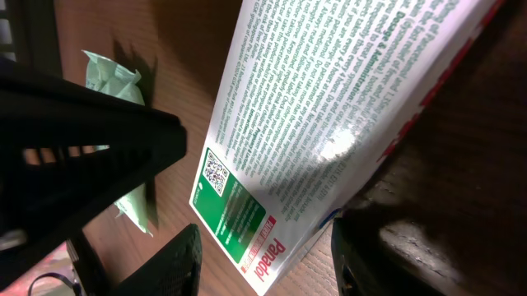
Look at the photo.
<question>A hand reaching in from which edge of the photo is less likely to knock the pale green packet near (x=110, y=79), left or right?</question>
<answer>right</answer>
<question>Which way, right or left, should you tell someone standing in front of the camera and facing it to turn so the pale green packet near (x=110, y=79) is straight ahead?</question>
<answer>right</answer>
